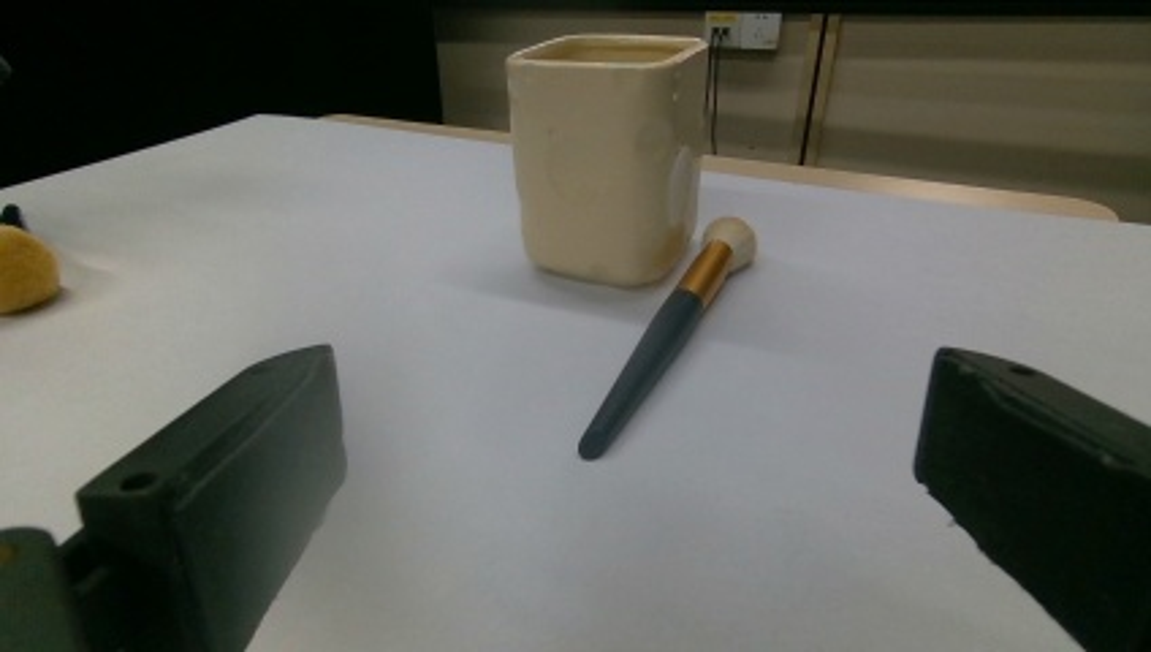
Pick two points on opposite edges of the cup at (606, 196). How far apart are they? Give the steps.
Real size ≈ 13.4 cm
Opposite edges: (606, 36), (606, 283)
Size in pixels = 283 - 36 = 247 px
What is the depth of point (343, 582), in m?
0.172
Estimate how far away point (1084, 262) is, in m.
0.306
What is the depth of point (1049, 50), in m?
1.148
